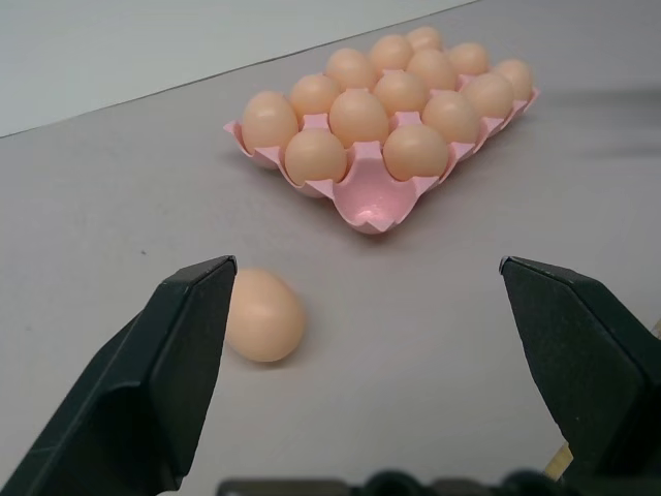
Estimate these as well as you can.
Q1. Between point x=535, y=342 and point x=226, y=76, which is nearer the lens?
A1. Point x=535, y=342.

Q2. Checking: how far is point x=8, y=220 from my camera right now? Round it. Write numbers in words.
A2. Twenty-four centimetres.

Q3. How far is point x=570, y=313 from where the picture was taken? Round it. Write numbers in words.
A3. Eight centimetres.

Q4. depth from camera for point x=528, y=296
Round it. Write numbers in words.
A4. Nine centimetres.

